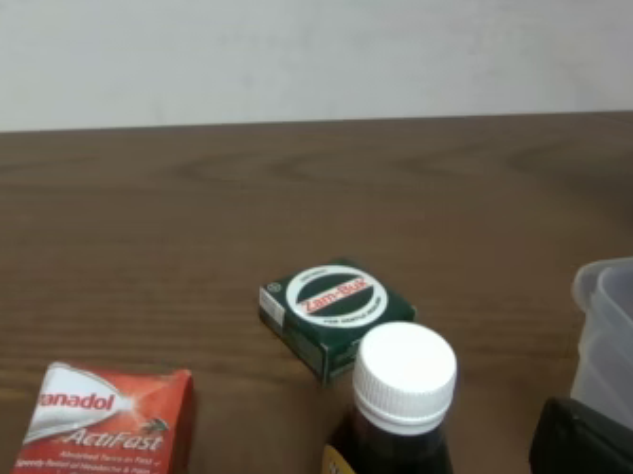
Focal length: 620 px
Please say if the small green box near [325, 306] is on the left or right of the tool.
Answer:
right
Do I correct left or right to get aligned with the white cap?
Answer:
right
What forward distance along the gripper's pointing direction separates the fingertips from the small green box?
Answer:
roughly 21.3 cm
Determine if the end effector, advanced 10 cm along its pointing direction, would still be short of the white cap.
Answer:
no
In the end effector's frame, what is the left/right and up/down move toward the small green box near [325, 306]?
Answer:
right: 5.4 cm and down: 12.2 cm
